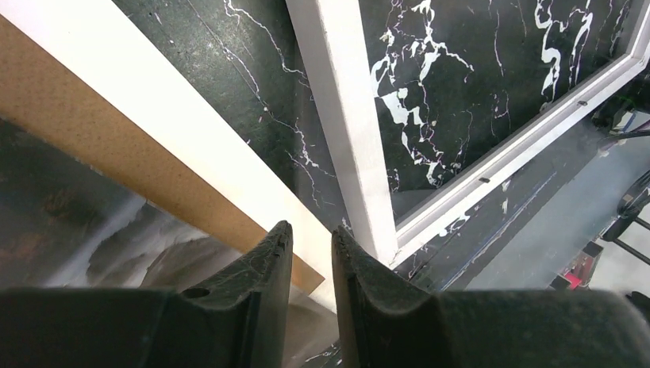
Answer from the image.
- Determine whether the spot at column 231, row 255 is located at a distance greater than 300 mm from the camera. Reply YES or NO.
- NO
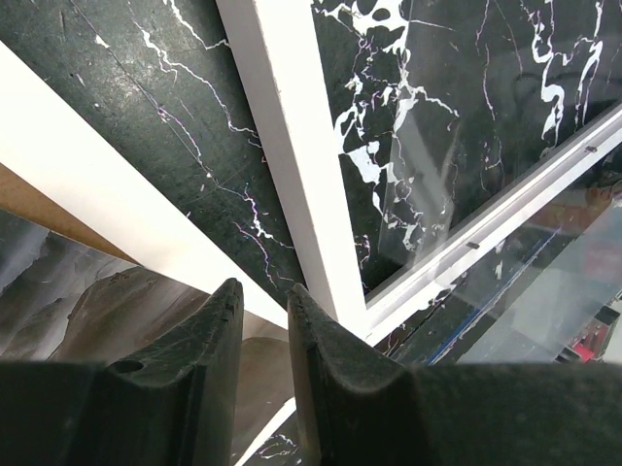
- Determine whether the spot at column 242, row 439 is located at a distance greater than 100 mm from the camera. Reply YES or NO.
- YES
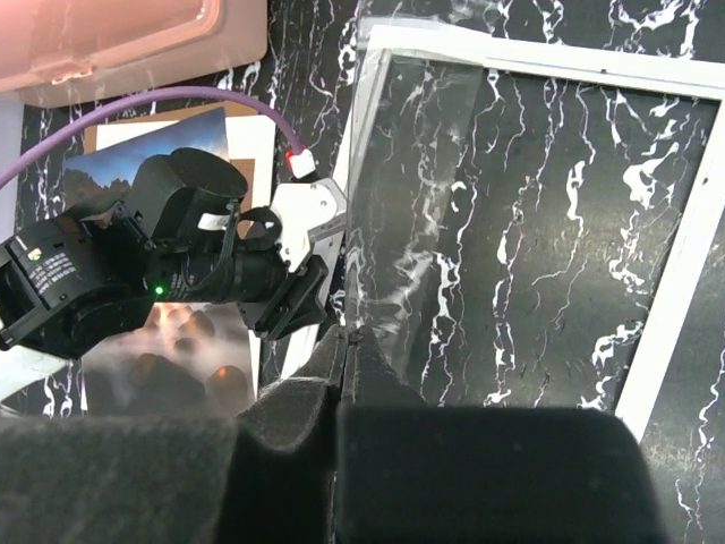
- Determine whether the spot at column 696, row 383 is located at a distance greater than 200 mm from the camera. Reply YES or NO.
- YES
